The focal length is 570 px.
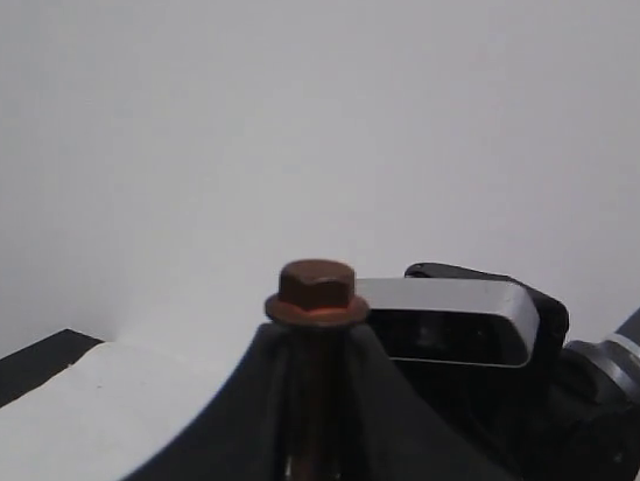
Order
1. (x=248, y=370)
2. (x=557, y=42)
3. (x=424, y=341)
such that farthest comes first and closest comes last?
(x=557, y=42) > (x=424, y=341) > (x=248, y=370)

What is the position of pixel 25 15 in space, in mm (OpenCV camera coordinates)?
(-373, -284, 708)

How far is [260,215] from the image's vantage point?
720mm

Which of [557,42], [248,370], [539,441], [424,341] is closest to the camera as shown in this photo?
[248,370]

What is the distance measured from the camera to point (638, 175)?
61.9 cm

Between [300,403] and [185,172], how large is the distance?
2.130 feet

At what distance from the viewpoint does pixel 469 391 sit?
0.787 feet

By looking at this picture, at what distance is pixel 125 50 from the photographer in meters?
0.697

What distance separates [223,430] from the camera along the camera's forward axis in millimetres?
78

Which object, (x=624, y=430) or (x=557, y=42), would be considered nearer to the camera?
(x=624, y=430)

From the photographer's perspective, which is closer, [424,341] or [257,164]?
[424,341]

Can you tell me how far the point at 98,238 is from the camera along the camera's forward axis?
77.5 centimetres

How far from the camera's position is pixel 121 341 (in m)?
0.807

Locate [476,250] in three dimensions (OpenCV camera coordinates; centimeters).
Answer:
(18.0, 1.1, 67.6)

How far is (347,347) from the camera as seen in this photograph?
0.106 m

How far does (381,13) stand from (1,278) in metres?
0.634

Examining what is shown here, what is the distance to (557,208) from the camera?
0.645 m

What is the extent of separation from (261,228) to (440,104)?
26.2 cm

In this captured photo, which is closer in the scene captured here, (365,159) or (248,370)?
(248,370)

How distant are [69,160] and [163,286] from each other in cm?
20.9

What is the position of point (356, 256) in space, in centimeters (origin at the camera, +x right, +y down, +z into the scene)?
(4.4, 1.9, 70.3)

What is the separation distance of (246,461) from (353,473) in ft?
0.102

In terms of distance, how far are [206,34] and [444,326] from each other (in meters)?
0.567
